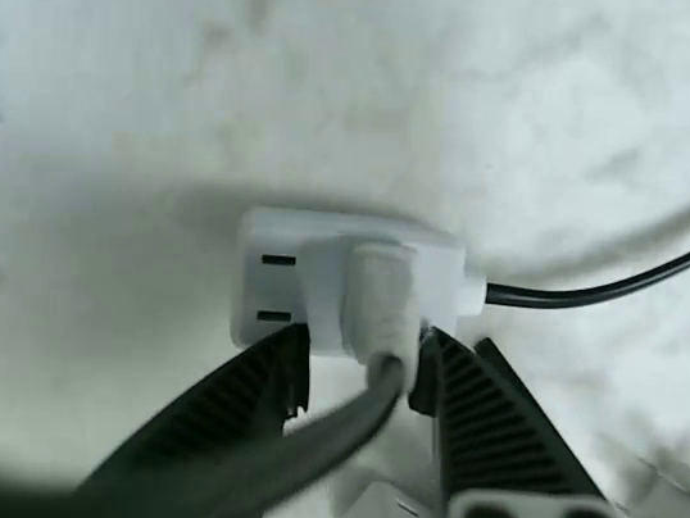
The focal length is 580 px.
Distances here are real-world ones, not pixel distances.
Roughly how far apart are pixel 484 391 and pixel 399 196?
1.96 inches

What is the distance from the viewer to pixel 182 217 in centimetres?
13.3

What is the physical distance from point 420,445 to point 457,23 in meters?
0.101

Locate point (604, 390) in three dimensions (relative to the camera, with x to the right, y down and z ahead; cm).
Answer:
(6.6, 3.3, 14.6)

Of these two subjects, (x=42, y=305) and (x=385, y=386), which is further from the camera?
(x=42, y=305)

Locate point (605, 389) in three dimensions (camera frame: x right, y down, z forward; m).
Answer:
(0.066, 0.033, 0.146)

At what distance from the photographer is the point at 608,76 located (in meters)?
0.128

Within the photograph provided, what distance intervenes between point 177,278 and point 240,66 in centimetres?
5.1

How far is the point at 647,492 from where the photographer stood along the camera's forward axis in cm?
15.3

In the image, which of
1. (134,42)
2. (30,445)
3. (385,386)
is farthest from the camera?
(30,445)

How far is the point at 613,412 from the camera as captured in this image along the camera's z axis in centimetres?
14.8

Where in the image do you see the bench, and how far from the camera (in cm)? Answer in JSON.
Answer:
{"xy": [121, 100], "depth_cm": 12.7}

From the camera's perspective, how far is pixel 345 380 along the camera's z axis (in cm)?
14.0

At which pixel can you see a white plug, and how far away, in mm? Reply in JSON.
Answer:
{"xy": [378, 290], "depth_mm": 114}

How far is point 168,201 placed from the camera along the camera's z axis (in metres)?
0.132

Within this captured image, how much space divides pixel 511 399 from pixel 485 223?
4.8 cm

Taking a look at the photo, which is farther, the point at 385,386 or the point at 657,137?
the point at 657,137

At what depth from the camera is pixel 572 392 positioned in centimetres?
14.6

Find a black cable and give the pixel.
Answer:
(620,287)

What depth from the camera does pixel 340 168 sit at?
131 millimetres
